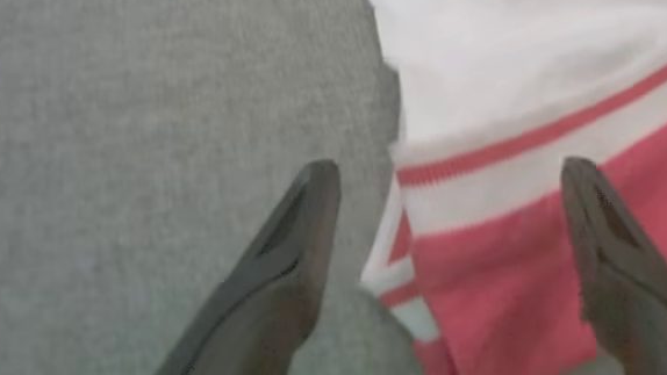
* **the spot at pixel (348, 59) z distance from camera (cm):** 14
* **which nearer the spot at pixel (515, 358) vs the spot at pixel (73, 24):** spot at pixel (515, 358)
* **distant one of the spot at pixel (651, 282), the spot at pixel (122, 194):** spot at pixel (122, 194)
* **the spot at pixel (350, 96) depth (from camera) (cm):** 14
